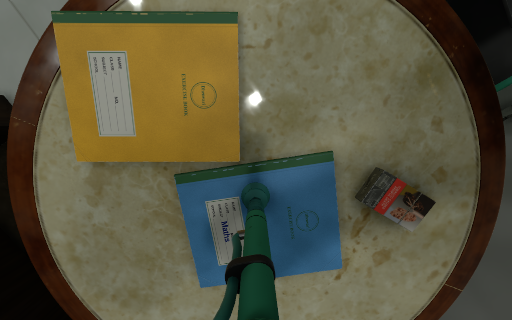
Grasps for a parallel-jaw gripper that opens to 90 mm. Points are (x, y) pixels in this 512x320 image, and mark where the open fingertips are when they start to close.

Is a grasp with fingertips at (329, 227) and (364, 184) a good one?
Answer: No

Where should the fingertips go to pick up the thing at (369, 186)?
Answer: [[374, 220], [409, 174]]

